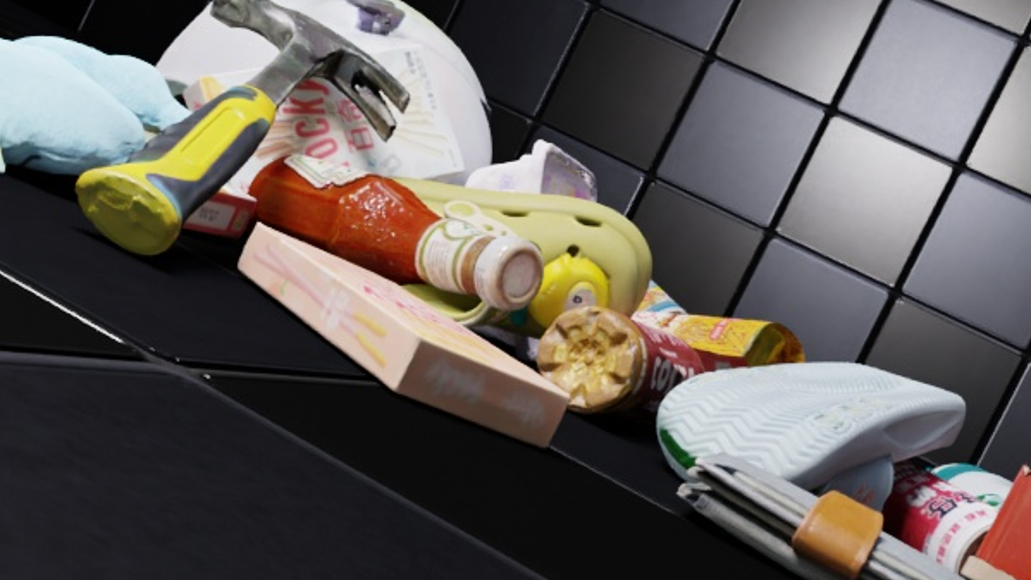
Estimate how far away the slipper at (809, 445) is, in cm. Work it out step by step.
Edges: (663, 400), (949, 445)
Real size across the line of sight ~ 15.6 cm
Size in pixels = sqrt((949 - 663)**2 + (445 - 400)**2) = 290 px
Focal length ~ 1580 px
Depth = focal length * real size / size in pixels = 1580 * 15.6 / 290 = 85.0 cm
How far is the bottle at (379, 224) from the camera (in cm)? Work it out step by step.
Edges: (257, 174), (539, 290)
Real size across the line of sight ~ 15.5 cm
Size in pixels = sqrt((539 - 257)**2 + (290 - 174)**2) = 305 px
Depth = focal length * real size / size in pixels = 1580 * 15.5 / 305 = 80.3 cm
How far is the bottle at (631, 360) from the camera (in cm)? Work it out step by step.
Edges: (557, 318), (698, 374)
Real size across the line of sight ~ 8.7 cm
Size in pixels = sqrt((698 - 557)**2 + (374 - 318)**2) = 152 px
Depth = focal length * real size / size in pixels = 1580 * 8.7 / 152 = 90.4 cm
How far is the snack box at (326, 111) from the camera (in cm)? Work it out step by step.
Edges: (185, 98), (432, 60)
Real size across the line of sight ~ 14.7 cm
Size in pixels = sqrt((432 - 185)**2 + (98 - 60)**2) = 250 px
Depth = focal length * real size / size in pixels = 1580 * 14.7 / 250 = 92.9 cm
